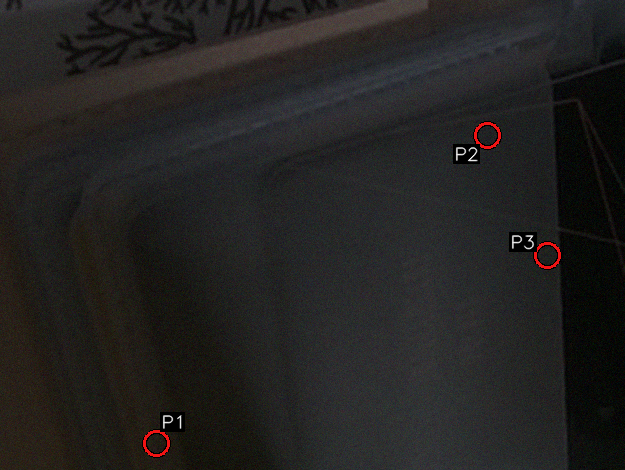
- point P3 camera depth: 10.2 centimetres.
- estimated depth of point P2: 9.4 centimetres.
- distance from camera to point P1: 8.5 centimetres.
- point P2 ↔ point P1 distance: 4.5 centimetres.
